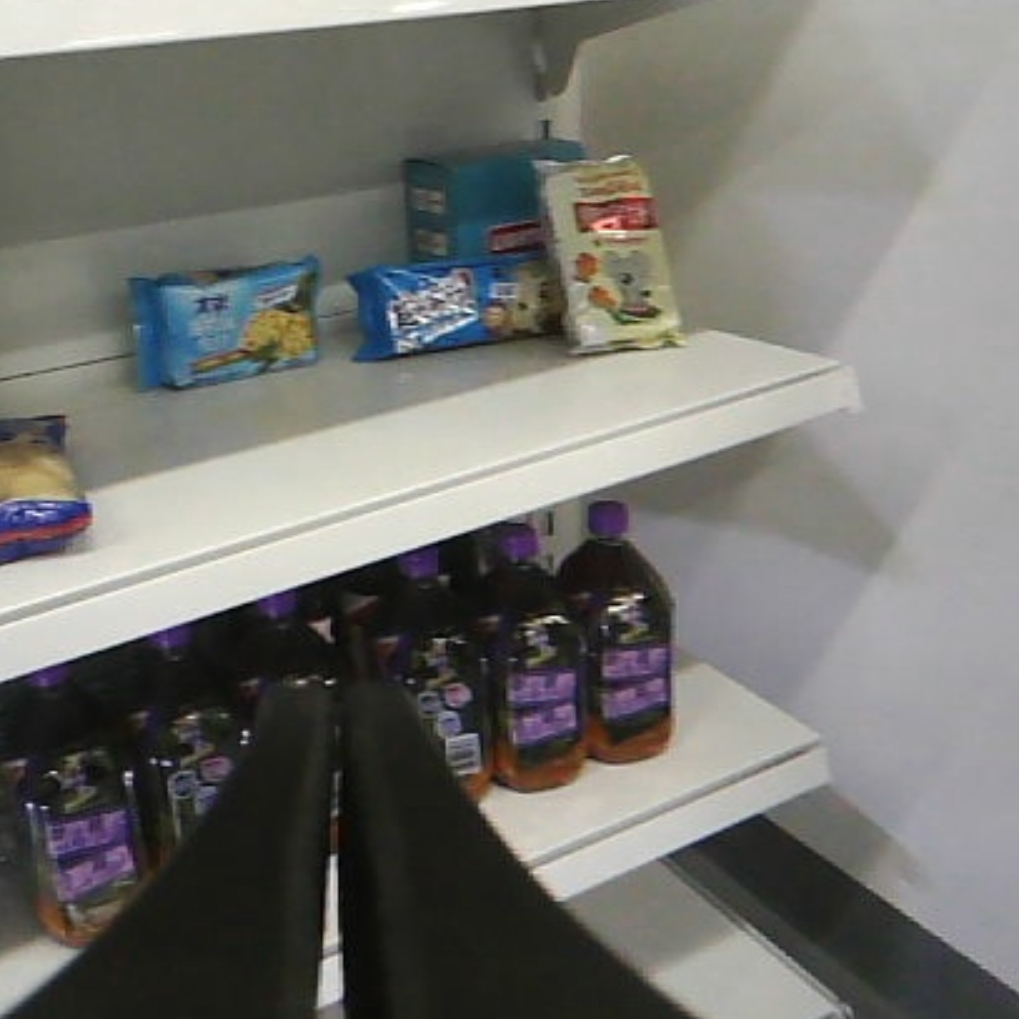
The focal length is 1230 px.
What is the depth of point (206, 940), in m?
0.07
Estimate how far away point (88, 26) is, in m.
0.56
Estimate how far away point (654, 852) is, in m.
0.92
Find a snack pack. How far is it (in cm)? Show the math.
Location: (602, 229)
Opposite edges: (588, 161), (628, 347)
Size in the image = √((628 − 588)² + (347 − 161)²) = 190 px
Physical size ≈ 15.3 cm
Distance from the camera = focal length × physical size ÷ size in the image = 1230 × 15.3 ÷ 190 = 99.0 cm
